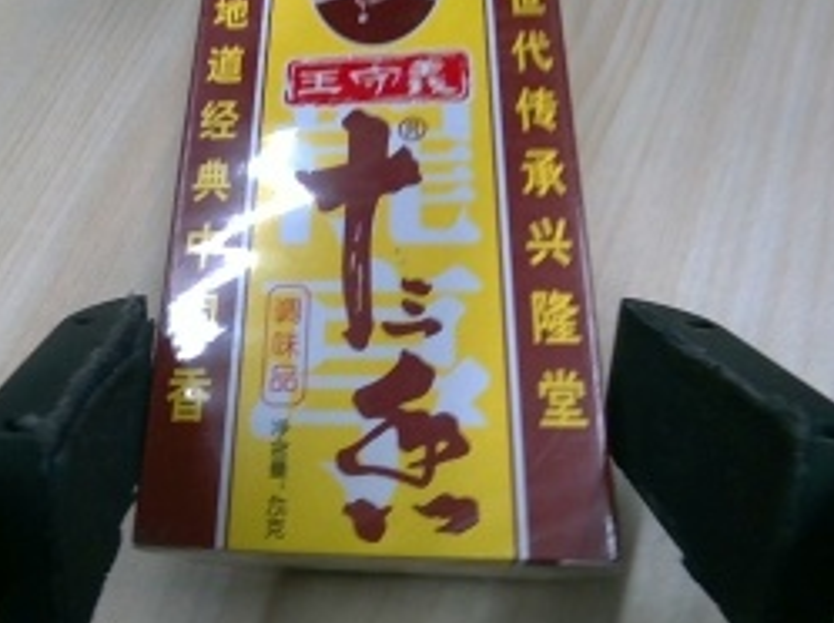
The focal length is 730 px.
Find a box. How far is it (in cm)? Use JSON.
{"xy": [373, 437], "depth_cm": 9.1}
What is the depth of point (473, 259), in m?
0.097
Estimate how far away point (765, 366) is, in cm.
7.3
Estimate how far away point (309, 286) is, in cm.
9.9
